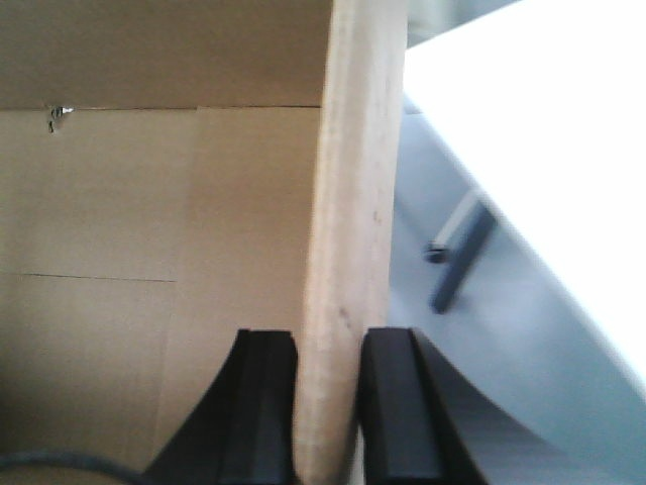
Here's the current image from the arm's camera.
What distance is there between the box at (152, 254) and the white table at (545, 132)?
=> 55.1 cm.
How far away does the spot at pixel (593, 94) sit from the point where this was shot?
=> 68.5 cm.
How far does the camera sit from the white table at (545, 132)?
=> 67.7 cm.
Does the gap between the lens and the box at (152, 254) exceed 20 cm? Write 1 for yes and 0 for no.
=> 1
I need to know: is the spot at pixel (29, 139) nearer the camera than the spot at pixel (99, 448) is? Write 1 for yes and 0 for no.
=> 0
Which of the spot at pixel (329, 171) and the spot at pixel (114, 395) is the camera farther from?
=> The spot at pixel (114, 395).
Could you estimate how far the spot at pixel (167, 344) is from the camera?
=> 33.3 cm.
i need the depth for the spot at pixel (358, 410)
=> 10.1 cm.
